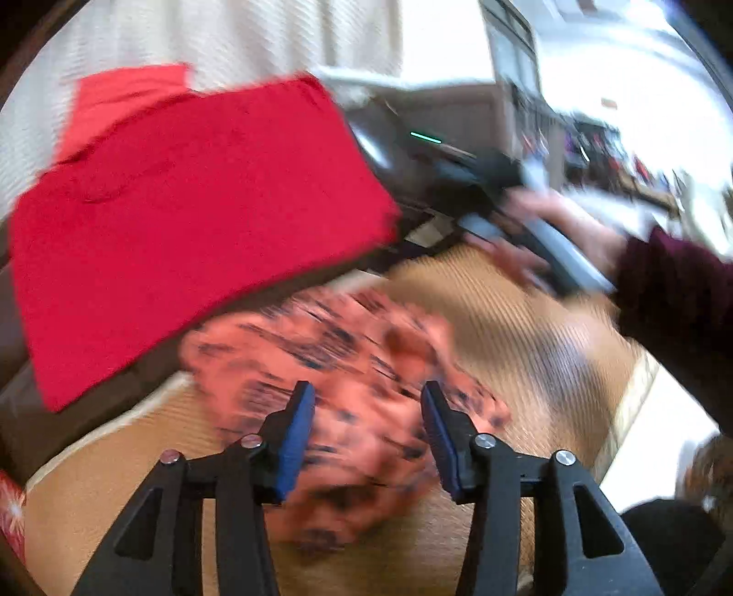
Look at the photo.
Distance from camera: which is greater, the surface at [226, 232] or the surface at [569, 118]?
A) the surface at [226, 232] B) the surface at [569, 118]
B

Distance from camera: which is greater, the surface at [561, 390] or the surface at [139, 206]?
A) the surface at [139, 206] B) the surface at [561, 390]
A

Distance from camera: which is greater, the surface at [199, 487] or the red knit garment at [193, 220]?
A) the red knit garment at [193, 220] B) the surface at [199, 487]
A

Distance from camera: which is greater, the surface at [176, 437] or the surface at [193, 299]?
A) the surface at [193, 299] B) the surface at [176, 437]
A

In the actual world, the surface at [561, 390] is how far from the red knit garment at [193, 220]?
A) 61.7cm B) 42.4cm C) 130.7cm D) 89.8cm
A

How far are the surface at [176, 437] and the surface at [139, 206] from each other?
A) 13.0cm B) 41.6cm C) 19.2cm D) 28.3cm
B

